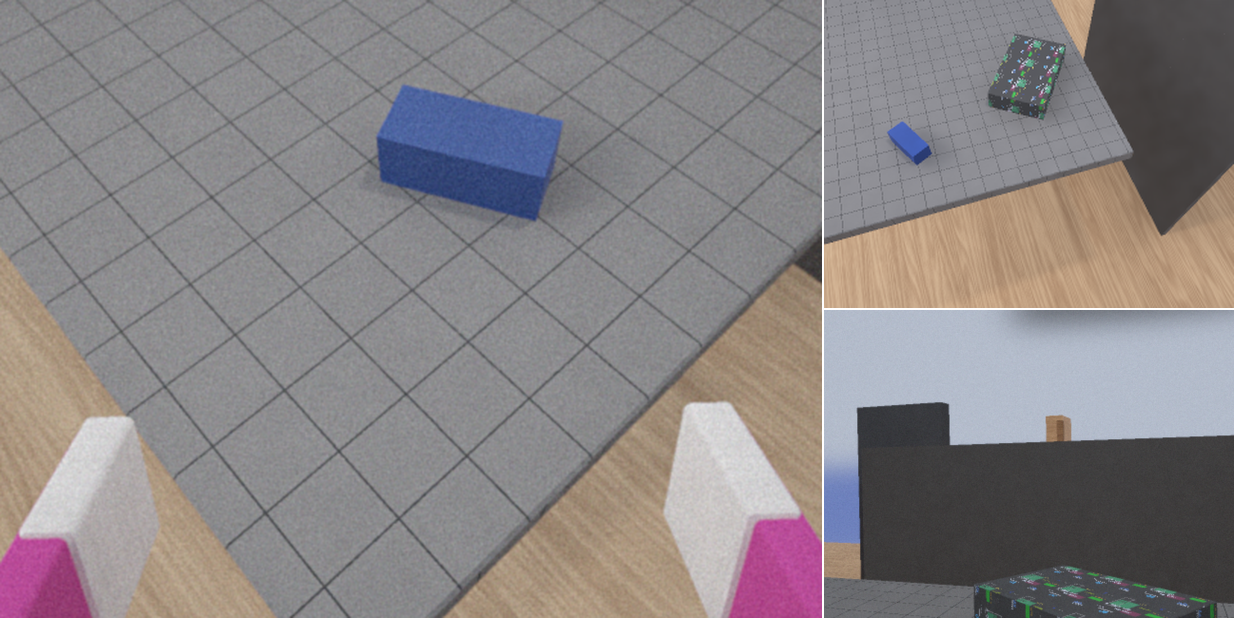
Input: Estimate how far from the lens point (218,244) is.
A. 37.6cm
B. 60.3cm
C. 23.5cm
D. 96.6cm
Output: A.
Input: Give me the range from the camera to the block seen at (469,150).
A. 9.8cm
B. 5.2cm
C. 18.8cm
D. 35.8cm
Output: D.
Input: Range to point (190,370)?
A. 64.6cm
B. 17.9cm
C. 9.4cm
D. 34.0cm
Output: D.
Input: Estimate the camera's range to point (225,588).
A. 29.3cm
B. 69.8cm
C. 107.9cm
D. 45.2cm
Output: C.
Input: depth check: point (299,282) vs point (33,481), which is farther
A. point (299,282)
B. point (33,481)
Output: B.
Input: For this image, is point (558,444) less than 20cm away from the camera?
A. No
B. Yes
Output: A.
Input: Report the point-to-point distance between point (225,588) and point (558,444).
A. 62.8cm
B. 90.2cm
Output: B.
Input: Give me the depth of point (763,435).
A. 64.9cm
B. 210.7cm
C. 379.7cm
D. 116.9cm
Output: D.
